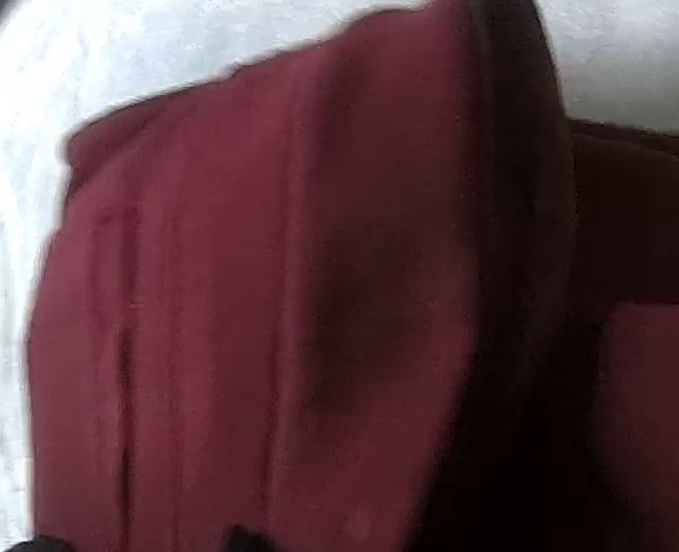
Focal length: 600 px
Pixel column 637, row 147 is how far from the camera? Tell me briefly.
Pixel column 637, row 147 appears at a camera distance of 131 millimeters.

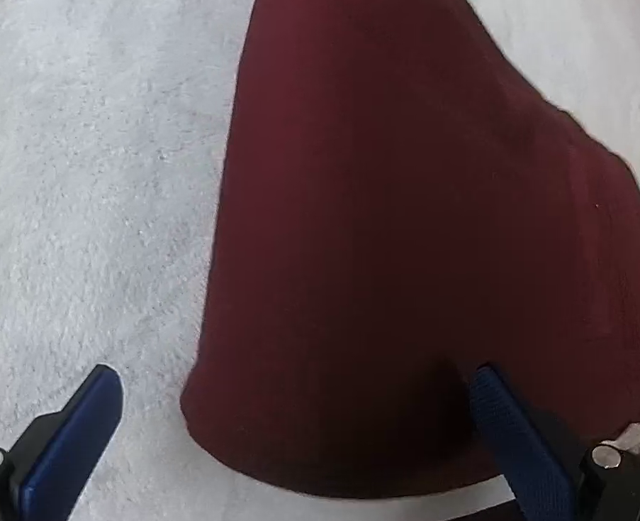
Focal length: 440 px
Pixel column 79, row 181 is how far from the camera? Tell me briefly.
Pixel column 79, row 181 appears at a camera distance of 133 millimeters.

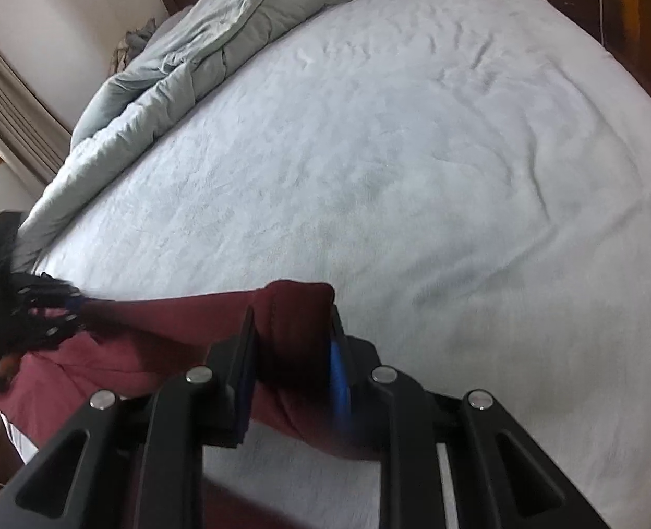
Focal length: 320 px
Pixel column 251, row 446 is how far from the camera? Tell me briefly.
Pixel column 251, row 446 appears at a camera distance of 248 millimeters.

